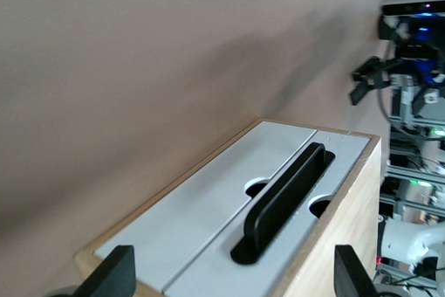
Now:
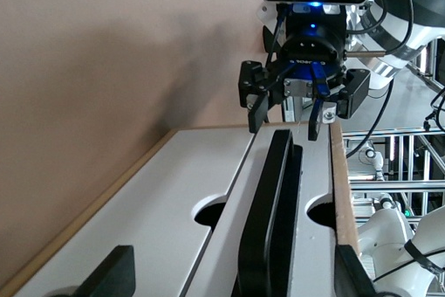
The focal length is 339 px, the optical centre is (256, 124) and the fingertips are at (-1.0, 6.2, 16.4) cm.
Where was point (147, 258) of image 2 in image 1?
[209, 208]
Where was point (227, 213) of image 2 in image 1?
[262, 191]
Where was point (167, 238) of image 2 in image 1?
[224, 198]
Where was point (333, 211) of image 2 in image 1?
[327, 206]
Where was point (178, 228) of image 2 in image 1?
[232, 194]
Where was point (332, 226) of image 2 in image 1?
[318, 216]
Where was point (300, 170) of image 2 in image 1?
[322, 173]
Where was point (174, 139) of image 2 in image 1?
[257, 128]
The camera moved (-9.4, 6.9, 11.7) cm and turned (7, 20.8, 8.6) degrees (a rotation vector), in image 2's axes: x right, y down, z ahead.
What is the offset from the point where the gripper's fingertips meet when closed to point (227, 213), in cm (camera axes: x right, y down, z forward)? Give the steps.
Same point in image 1: (262, 191)
Lens distortion: small
With the camera's turn undone = (262, 191) rotated by (-7, -20.8, -8.6) degrees = (147, 249)
Parallax in x = 147 - 227 = -80 px
Pixels from centre = 147 - 256 = -109 px
Depth = (focal length * move right - pixels from centre * move ahead) / parallax = (339 * (-9.4) - (-109) * 11.7) / (-80) = (-3186.6 - (-1275.3)) / (-80) = -1911.3 / (-80) = 23.9 cm
Right of the camera = (x - centre x) * depth / focal length = (227 - 256) * 23.9 / 339 = -2.0 cm
Down from the camera = (y - centre y) * depth / focal length = (213 - 124) * 23.9 / 339 = 6.3 cm
From the fingertips = (right, down, depth) - fingertips = (-2.0, 6.3, 23.9) - (-1.0, 6.2, 16.4) = (-1.0, 0.1, 7.5) cm
Would closing now pinch that exact spot? no
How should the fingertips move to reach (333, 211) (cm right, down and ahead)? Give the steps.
Same point in image 1: (327, 206)
Lens distortion: small
With the camera's turn undone = (327, 206) rotated by (-7, -20.8, -8.6) degrees = (218, 247)
Parallax in x = 218 - 333 = -115 px
Pixels from centre = 218 - 256 = -38 px
Depth = (focal length * move right - pixels from centre * move ahead) / parallax = (339 * (-9.4) - (-38) * 11.7) / (-115) = (-3186.6 - (-444.6)) / (-115) = -2742 / (-115) = 23.8 cm
Right of the camera = (x - centre x) * depth / focal length = (333 - 256) * 23.8 / 339 = 5.4 cm
Down from the camera = (y - centre y) * depth / focal length = (211 - 124) * 23.8 / 339 = 6.1 cm
From the fingertips = (right, down, depth) - fingertips = (5.4, 6.1, 23.8) - (-1.0, 6.2, 16.4) = (6.4, -0.1, 7.4) cm
Would closing now pinch that exact spot? no
